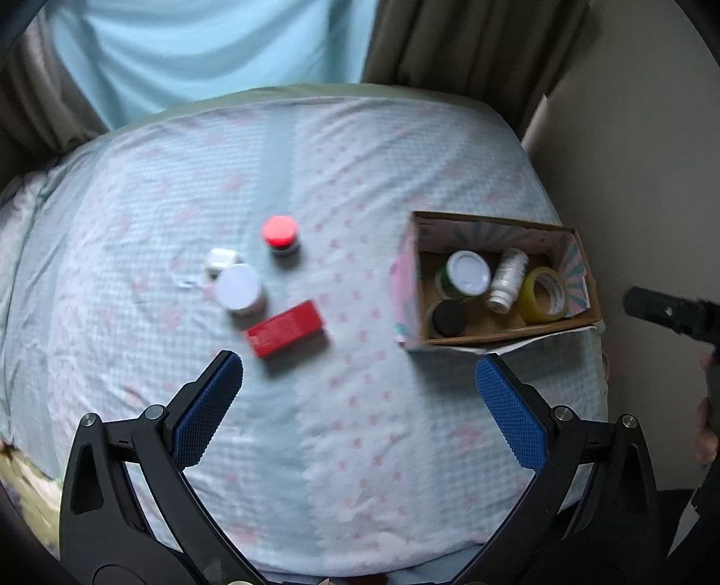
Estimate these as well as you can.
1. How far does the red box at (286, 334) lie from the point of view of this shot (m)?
The camera is 0.347 meters from the red box at (286, 334).
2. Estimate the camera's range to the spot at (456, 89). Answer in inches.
Somewhere near 27.3 inches.
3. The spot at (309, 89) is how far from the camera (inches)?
About 23.5 inches.
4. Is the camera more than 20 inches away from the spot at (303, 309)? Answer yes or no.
no
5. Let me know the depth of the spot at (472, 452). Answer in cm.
I'd estimate 32.2 centimeters.
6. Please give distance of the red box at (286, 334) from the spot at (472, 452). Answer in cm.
I get 31.8 centimeters.
